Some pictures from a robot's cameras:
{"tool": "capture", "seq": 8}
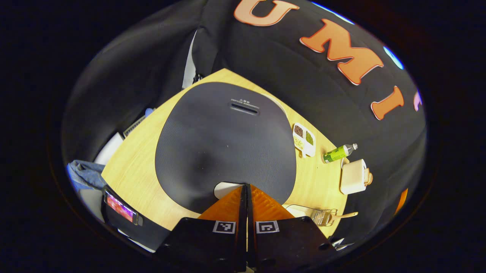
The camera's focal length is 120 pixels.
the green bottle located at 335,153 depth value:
428 mm.
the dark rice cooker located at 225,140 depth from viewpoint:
138 mm.
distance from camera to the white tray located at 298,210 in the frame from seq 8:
302 mm.
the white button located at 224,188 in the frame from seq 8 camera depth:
112 mm.
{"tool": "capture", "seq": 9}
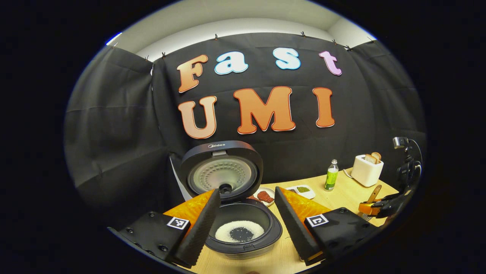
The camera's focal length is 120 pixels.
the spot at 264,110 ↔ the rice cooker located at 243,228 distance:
664 mm.
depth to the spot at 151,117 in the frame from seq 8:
303 mm.
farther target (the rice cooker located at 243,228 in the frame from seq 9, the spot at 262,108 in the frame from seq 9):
The spot at 262,108 in the frame from seq 9.
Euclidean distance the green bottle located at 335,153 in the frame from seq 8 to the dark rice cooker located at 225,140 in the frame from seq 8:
535 mm.
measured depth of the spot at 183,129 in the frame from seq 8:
122 mm.
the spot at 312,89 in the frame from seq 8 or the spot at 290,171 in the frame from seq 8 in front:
The spot at 290,171 in the frame from seq 8.
